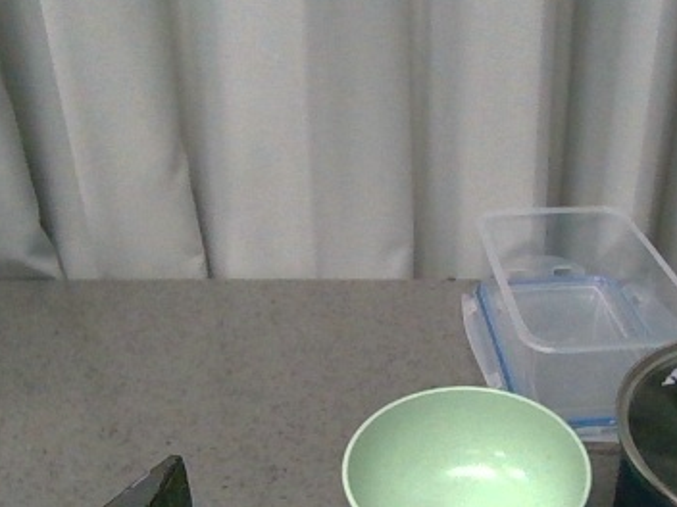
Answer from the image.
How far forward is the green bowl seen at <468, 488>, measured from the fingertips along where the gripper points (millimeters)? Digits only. 270
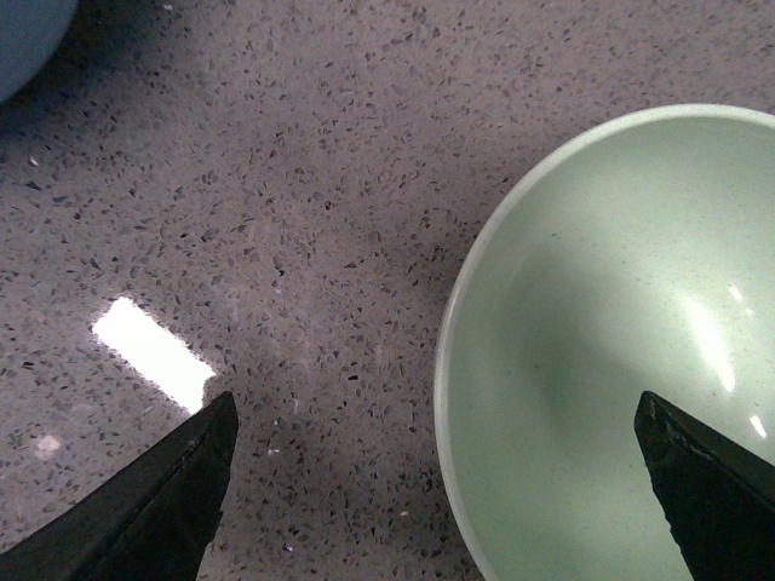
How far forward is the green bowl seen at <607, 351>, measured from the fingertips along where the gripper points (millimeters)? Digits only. 48
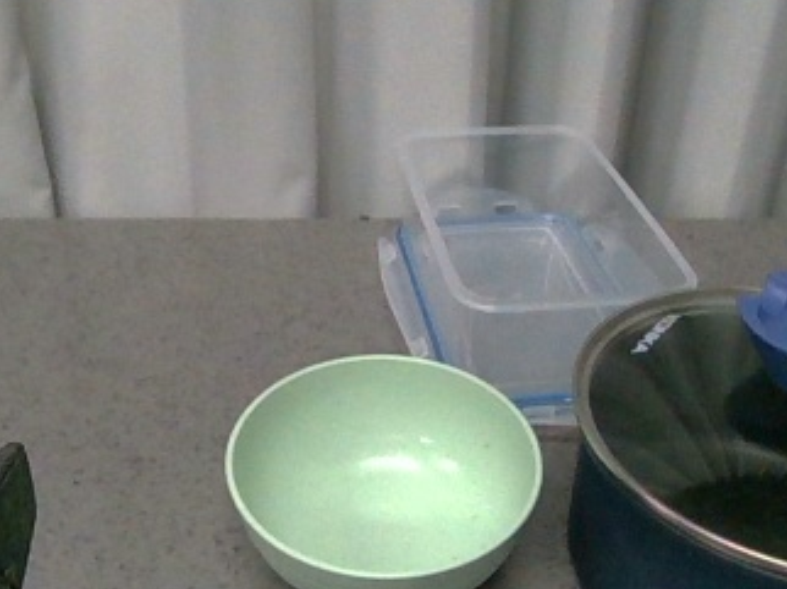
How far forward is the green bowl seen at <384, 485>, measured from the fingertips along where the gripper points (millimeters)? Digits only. 270
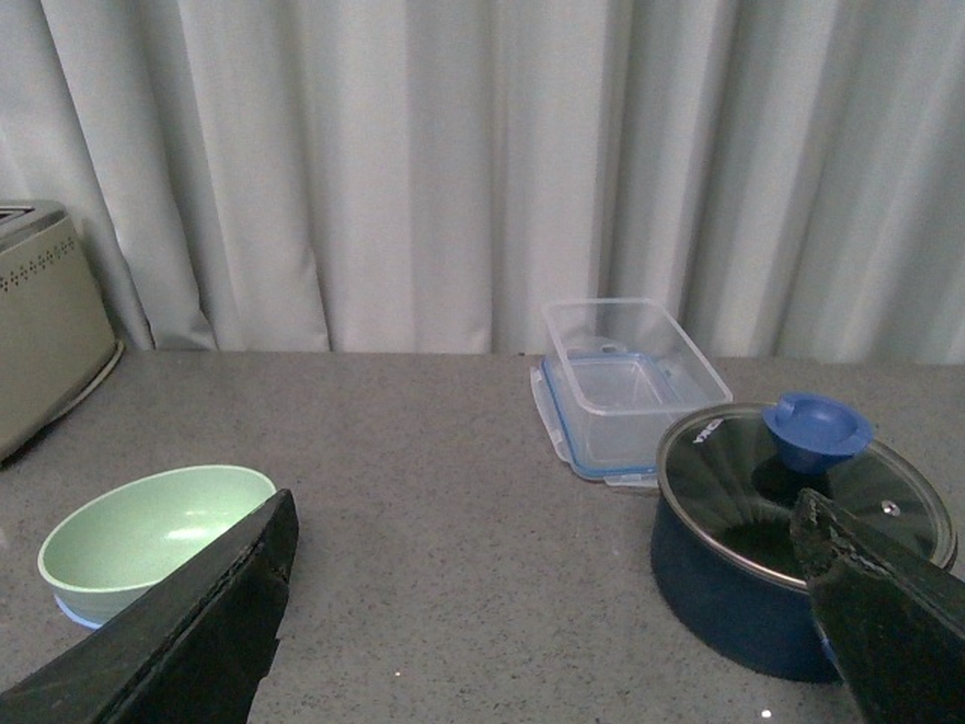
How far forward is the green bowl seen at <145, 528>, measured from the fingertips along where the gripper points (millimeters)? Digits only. 228
